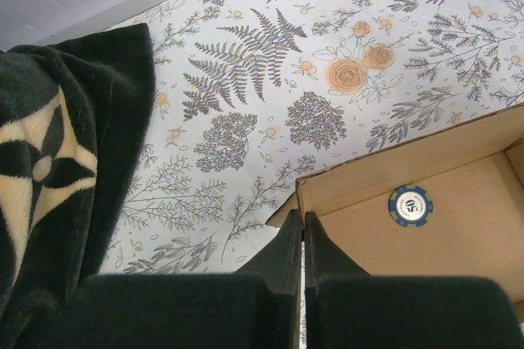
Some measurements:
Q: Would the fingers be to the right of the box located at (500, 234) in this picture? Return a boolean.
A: false
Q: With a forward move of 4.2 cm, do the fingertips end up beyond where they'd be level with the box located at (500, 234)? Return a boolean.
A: false
